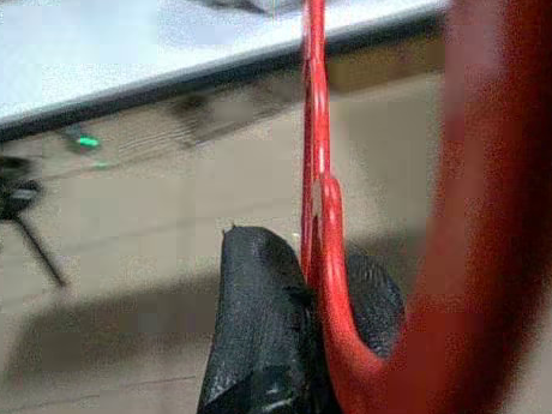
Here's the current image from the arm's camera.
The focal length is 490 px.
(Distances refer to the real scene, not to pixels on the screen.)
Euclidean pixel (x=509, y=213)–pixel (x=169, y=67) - 39 cm.
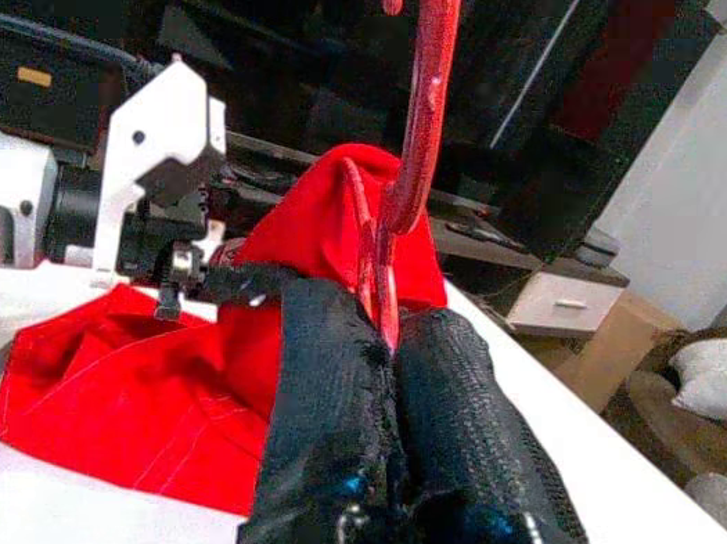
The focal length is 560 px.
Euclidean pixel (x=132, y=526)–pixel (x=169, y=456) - 5 cm.
